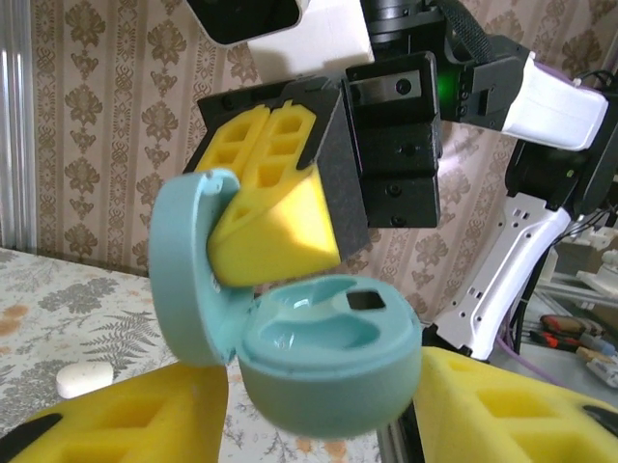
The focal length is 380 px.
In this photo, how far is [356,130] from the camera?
15.1 cm

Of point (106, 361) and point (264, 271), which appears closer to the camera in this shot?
point (264, 271)

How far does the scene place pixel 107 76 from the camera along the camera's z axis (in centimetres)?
66.9

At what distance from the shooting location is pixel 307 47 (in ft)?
0.494

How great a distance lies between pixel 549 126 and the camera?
339 millimetres

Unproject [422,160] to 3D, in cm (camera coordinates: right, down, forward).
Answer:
(4.3, -2.8, 14.7)

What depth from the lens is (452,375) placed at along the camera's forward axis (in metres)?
0.075

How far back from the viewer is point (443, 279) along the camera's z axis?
0.781m

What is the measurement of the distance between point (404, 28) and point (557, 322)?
2.942 feet

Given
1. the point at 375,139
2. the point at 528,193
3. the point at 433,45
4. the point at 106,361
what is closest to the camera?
the point at 375,139

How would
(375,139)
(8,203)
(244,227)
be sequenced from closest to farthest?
(244,227)
(375,139)
(8,203)

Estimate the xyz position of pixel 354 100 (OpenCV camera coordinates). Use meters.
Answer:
(0.017, -0.052, 0.150)

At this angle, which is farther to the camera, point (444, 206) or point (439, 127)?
point (444, 206)

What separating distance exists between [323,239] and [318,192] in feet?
0.045

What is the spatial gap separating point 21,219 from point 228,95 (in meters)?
0.796

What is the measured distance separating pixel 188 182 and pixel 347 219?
2.48 inches

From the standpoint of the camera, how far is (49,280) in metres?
0.650

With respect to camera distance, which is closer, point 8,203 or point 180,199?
point 180,199

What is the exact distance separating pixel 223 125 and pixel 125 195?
68.9cm

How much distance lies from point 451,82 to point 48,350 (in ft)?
1.886

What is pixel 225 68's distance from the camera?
66.4cm

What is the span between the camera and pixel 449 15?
212 mm

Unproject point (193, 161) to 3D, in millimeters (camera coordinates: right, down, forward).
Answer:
(-41, -24, 130)
